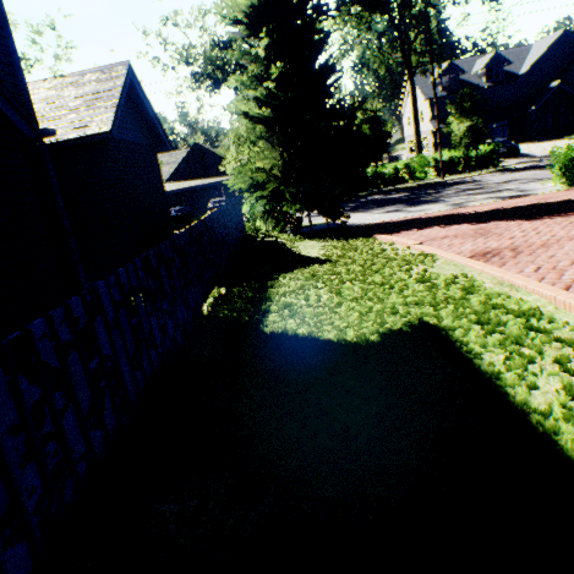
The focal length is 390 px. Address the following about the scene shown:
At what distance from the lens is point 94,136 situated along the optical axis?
9.12 m

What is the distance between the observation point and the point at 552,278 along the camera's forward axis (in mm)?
5365

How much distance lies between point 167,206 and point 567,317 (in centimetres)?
1316

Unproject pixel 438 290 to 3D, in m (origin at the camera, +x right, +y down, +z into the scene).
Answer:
(2.00, 0.03, 5.37)

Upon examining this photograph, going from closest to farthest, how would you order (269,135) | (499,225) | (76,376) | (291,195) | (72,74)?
(76,376)
(499,225)
(72,74)
(291,195)
(269,135)

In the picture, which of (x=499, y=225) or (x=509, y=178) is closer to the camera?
(x=499, y=225)

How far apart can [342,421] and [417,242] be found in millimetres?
6879

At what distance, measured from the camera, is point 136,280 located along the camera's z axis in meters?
3.62

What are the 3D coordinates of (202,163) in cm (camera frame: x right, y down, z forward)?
(-949, -1383, 4223)

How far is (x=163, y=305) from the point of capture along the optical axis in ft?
13.9

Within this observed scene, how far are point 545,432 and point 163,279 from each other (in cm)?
360

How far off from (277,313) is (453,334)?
7.80ft

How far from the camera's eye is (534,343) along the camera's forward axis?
3.75 metres

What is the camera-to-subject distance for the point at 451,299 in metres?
4.89

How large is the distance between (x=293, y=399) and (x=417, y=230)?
9.49m

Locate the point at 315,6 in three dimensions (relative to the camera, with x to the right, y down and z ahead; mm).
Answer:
(1062, -10687, 14218)

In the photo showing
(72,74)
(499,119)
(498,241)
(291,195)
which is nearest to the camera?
(498,241)

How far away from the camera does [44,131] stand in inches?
234

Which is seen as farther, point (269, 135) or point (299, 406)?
point (269, 135)

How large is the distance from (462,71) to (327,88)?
39.2m

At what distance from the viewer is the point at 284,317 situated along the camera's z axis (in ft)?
17.1

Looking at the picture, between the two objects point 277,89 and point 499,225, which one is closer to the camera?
point 499,225

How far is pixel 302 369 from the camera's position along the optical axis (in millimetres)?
3631
